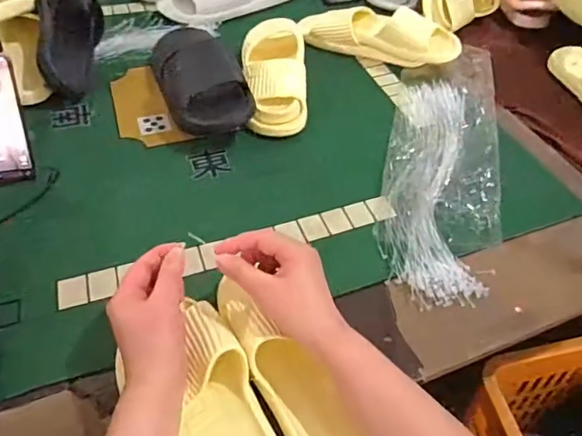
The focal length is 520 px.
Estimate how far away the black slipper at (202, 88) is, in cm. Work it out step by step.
Edge pixels: (178, 28), (222, 136)
Physical size across the line of sight ~ 18.2 cm
Size in pixels = sqrt((222 - 178)**2 + (136 - 28)**2) = 117 px
Depth = focal length * physical size / size in pixels = 520 * 18.2 / 117 = 80.9 cm
